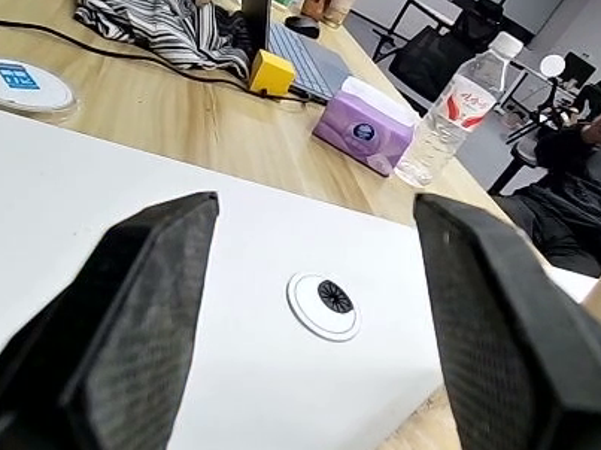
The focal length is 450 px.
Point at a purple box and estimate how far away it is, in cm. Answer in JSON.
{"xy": [366, 124], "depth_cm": 59.2}
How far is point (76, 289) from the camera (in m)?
0.062
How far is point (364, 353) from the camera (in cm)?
31.0
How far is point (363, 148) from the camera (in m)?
0.603
